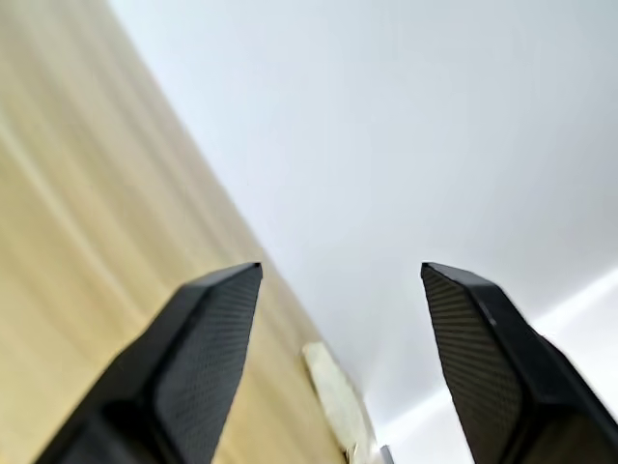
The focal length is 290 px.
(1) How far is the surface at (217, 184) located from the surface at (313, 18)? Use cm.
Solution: I get 32.1 centimetres.
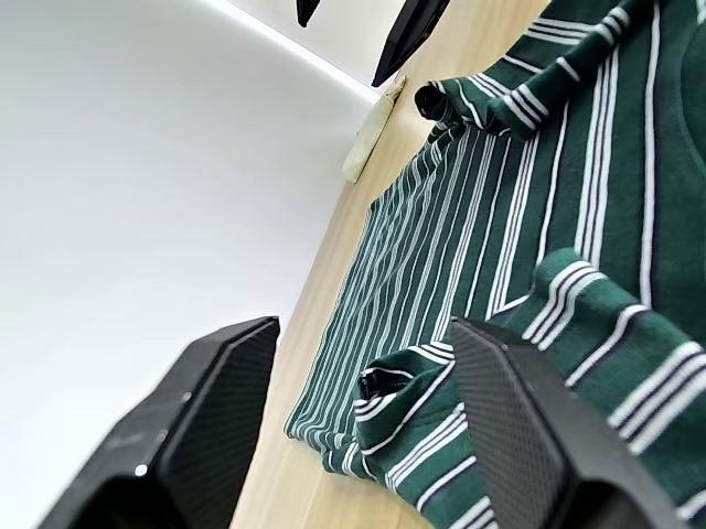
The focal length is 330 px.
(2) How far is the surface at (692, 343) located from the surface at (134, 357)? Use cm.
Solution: I get 70.6 centimetres.
